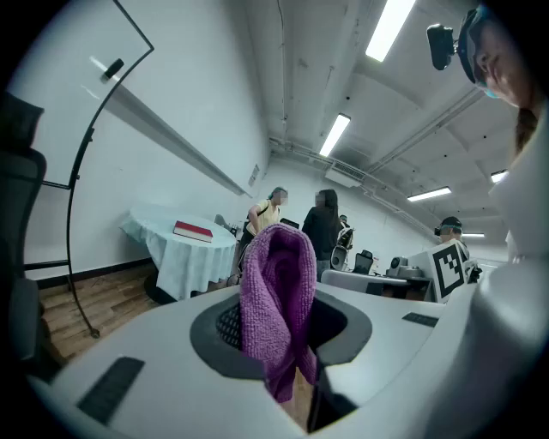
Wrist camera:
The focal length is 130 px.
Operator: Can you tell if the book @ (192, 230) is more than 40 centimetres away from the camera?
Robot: yes
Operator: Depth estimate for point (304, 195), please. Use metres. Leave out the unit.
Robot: 3.759
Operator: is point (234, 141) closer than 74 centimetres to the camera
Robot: no
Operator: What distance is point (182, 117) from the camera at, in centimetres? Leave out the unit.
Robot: 81.8
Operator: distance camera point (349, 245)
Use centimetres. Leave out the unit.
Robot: 228.2
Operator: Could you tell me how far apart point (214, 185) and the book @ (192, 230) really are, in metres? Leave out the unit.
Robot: 1.415
